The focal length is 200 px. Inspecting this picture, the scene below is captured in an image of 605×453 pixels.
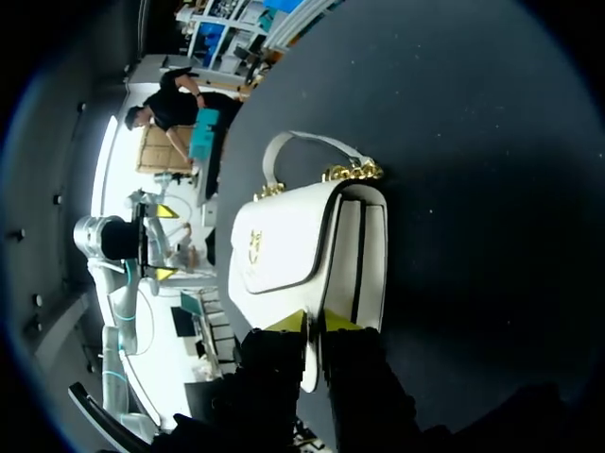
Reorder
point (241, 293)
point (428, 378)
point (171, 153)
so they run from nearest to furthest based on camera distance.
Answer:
point (428, 378), point (241, 293), point (171, 153)

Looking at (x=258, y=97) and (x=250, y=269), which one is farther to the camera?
(x=258, y=97)

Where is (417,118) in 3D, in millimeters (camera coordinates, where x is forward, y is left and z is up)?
(108, -72, 80)

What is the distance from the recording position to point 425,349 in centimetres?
9.9

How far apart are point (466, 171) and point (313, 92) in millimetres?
209

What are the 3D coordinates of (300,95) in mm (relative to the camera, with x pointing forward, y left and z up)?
(234, 19, 197)

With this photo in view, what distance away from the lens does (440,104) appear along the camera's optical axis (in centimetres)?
9.1

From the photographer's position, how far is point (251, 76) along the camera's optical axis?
4.548 feet

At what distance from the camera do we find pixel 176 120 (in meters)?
1.15

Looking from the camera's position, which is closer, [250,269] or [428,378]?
[428,378]

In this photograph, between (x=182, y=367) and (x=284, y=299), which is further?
(x=182, y=367)

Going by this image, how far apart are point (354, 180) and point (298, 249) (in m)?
0.05

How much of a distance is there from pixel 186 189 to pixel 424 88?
2869 mm

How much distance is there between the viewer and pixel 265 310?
15.0 centimetres

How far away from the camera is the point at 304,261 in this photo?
0.11 m

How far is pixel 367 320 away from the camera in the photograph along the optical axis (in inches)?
4.86

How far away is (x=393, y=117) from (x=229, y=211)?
48.8 cm

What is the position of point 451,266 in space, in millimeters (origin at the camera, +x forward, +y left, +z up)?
(94, -79, -18)

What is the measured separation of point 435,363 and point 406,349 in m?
0.03

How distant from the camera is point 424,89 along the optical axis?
0.323ft

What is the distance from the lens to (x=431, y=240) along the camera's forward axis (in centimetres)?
10.5

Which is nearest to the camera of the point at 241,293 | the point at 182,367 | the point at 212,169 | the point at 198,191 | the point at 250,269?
the point at 250,269

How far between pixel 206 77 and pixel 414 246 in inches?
146.30
